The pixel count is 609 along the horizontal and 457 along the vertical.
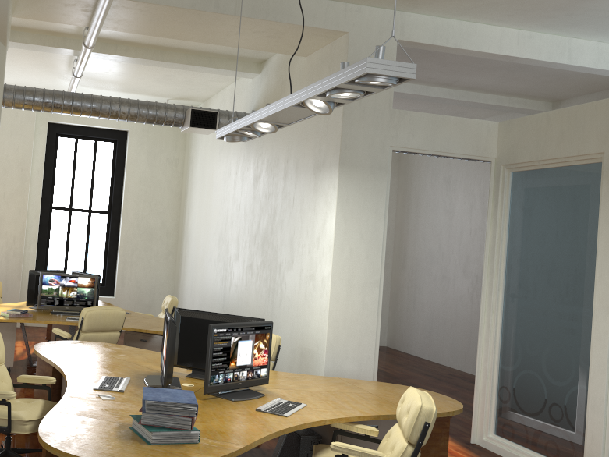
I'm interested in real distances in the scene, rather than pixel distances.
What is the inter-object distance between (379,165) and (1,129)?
7.86m

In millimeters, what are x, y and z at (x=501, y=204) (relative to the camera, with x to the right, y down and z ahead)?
(2000, -254, 7895)

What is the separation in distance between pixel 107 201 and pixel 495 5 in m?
15.7

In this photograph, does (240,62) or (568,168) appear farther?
(240,62)

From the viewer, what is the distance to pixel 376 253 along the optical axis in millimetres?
7435

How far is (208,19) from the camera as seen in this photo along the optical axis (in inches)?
273

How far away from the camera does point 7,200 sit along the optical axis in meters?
12.0

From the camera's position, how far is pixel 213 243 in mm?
11238

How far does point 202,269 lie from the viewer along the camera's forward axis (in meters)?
11.7

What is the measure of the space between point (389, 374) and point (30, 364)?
5.77m

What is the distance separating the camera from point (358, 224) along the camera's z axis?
24.1 ft

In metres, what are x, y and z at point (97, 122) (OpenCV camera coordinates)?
(-3.96, -2.06, 12.94)

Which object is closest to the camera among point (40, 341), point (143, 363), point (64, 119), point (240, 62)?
point (143, 363)

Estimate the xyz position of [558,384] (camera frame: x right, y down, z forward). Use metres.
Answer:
(2.27, 1.43, 7.07)

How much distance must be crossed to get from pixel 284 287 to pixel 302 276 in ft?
1.78

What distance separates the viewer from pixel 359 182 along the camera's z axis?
24.1 feet

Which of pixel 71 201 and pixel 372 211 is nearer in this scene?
pixel 372 211

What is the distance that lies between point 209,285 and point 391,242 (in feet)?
17.6

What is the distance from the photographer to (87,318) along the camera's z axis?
25.0ft

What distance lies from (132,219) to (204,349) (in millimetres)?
7910

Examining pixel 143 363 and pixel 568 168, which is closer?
pixel 143 363

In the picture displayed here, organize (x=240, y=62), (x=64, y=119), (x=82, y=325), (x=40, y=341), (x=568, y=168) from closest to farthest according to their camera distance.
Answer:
(x=568, y=168), (x=82, y=325), (x=240, y=62), (x=40, y=341), (x=64, y=119)

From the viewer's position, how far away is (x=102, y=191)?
20.8 meters
